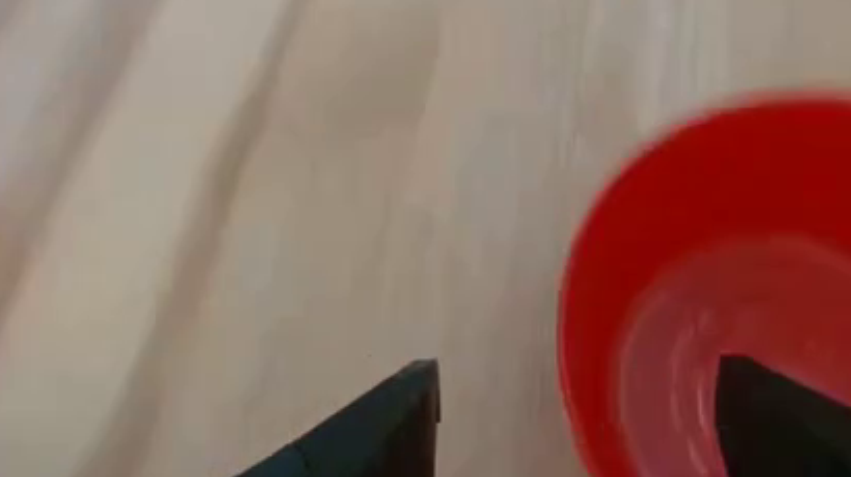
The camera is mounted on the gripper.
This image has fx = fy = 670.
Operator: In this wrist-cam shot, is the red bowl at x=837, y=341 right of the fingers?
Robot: Yes
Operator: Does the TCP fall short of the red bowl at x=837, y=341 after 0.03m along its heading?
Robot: Yes
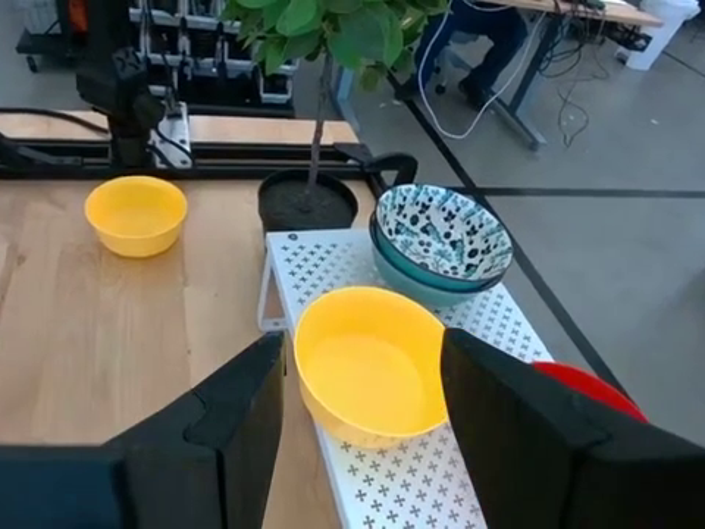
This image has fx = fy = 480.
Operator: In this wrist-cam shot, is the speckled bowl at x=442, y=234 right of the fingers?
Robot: Yes
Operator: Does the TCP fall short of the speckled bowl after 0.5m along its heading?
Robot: No
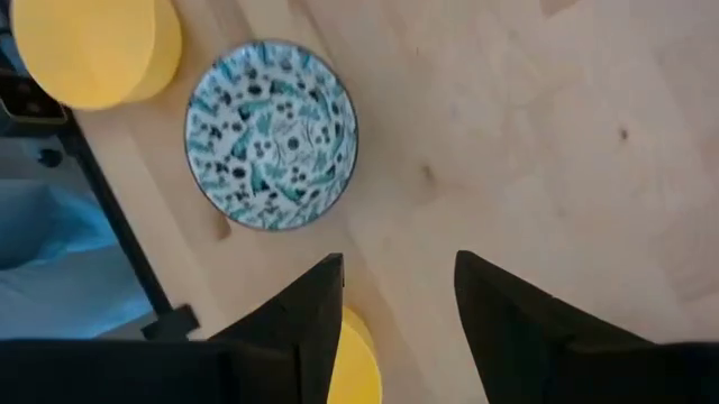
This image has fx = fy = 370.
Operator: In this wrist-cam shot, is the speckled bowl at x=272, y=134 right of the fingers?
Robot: No
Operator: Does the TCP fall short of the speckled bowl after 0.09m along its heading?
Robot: Yes
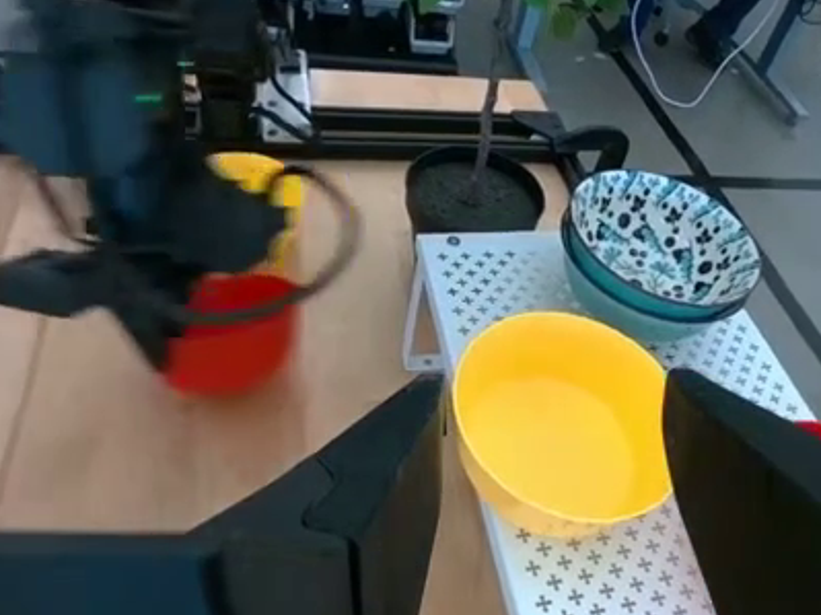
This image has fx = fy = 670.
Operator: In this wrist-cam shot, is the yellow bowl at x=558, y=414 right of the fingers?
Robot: Yes
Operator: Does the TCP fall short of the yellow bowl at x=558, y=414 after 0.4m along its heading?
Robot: No
